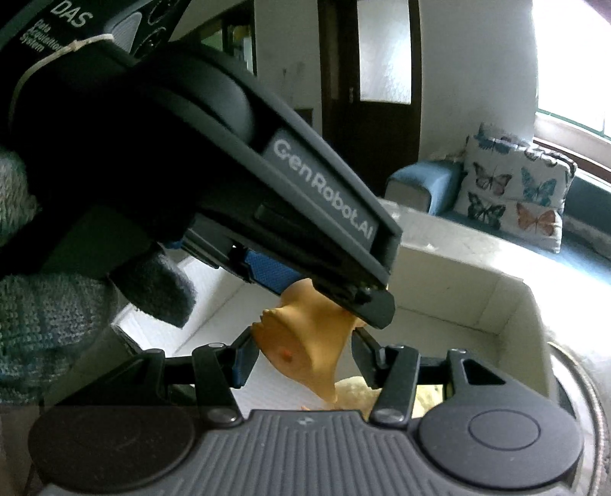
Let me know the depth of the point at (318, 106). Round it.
Approximately 212 centimetres.

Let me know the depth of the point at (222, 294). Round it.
Approximately 27 centimetres.

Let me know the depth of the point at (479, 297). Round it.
Approximately 22 centimetres.

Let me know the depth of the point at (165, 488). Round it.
Approximately 3 centimetres.

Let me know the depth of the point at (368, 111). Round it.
Approximately 207 centimetres.

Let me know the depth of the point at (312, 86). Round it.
Approximately 205 centimetres.

